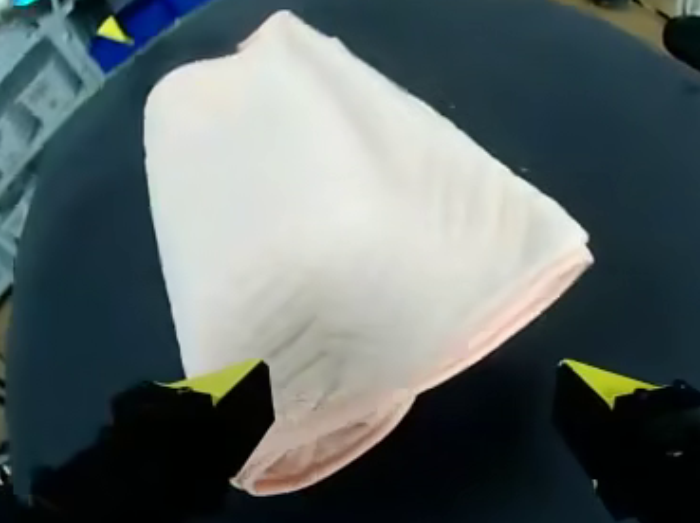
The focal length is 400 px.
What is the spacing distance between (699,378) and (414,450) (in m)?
0.131

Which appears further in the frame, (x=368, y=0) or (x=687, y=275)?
(x=368, y=0)

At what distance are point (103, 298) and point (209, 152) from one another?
159mm

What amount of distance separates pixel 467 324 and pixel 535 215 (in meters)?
0.053

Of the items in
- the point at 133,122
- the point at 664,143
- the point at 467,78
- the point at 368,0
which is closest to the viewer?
the point at 664,143

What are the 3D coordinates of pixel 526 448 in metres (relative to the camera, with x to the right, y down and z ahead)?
(0.069, 0.079, 0.140)

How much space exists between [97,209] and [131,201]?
72 millimetres

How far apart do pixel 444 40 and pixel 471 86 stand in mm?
74

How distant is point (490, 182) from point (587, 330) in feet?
0.266

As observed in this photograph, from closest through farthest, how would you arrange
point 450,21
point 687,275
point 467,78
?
point 687,275 < point 467,78 < point 450,21

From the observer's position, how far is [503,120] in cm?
22.7

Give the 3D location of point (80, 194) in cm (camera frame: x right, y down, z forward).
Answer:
(-34.8, -7.5, 42.0)

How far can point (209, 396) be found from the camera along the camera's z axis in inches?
3.37

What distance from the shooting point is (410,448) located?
0.160 metres

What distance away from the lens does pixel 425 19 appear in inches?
12.66

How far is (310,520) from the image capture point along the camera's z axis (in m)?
0.159

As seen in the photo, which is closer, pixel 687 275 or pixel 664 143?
pixel 687 275

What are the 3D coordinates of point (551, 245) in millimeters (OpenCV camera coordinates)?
(75, -5, 137)

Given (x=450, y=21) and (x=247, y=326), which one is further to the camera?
(x=450, y=21)

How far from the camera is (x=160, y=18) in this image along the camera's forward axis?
1206 mm

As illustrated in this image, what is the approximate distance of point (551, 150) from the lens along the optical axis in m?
0.203

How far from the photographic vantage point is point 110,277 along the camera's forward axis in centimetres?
30.7

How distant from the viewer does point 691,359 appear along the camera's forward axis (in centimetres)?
12.3
